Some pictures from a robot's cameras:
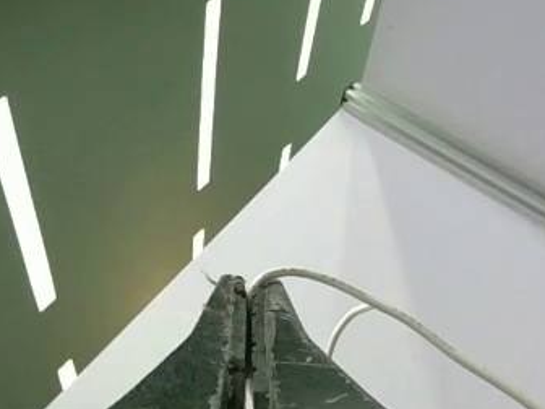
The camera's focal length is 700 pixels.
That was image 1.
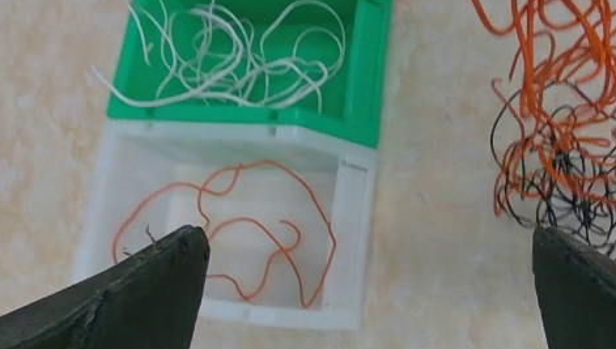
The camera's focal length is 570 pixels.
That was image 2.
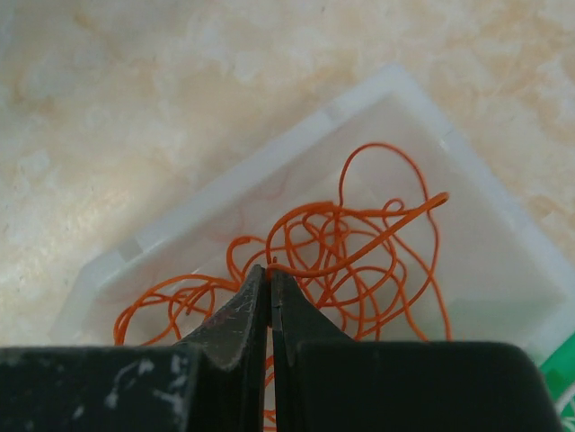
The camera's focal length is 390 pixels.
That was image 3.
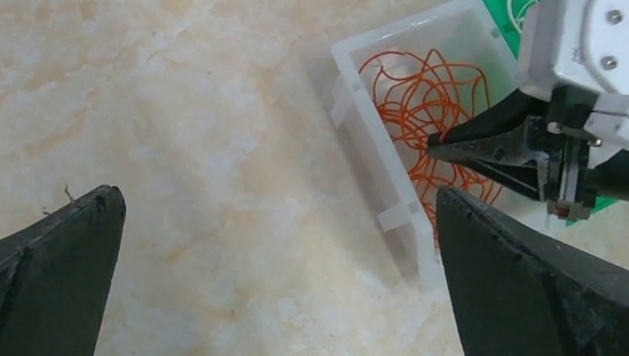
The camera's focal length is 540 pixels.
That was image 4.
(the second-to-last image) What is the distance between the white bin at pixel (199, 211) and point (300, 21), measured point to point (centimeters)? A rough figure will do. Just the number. 17
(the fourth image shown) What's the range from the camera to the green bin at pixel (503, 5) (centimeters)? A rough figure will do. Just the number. 39
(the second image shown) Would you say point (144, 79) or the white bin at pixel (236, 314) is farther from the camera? point (144, 79)
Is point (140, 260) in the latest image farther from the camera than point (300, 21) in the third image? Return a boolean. True
